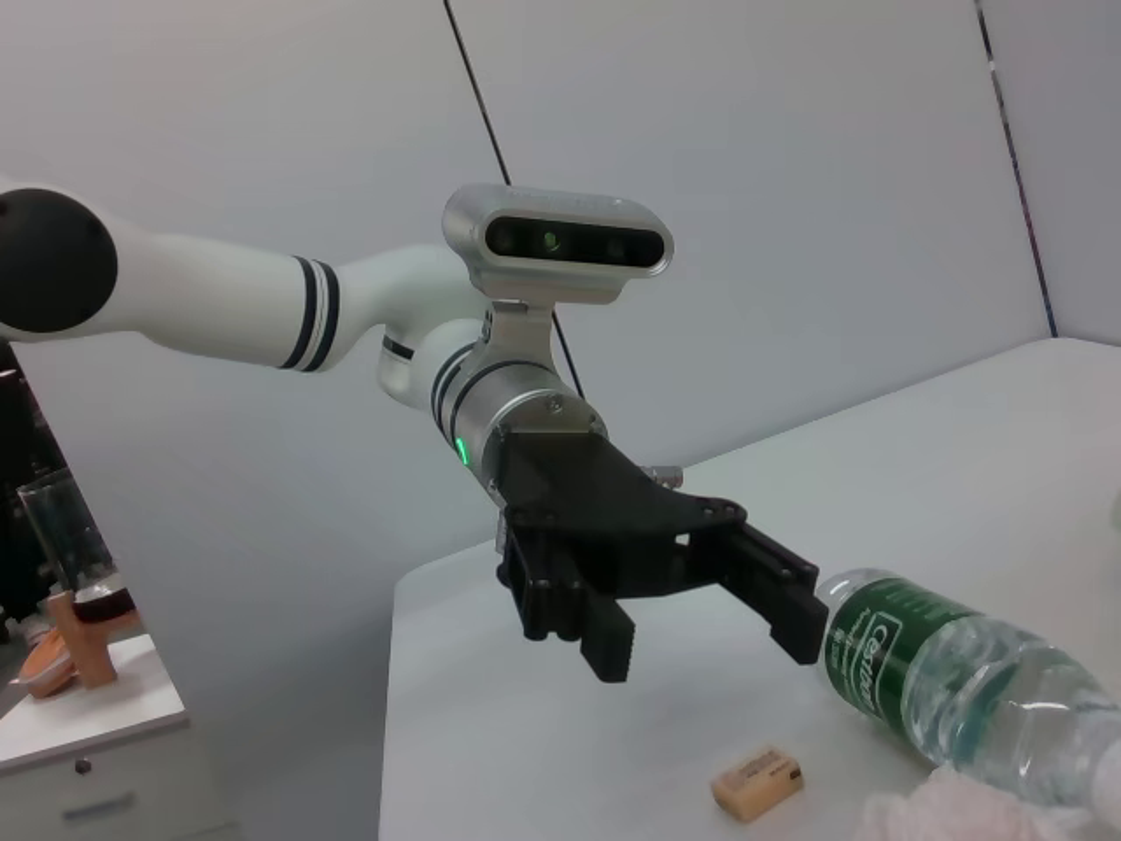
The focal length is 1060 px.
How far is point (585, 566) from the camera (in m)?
0.38
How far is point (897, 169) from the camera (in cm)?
88.1
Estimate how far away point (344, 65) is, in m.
0.81
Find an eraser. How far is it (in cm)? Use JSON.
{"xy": [755, 782], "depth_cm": 43.5}
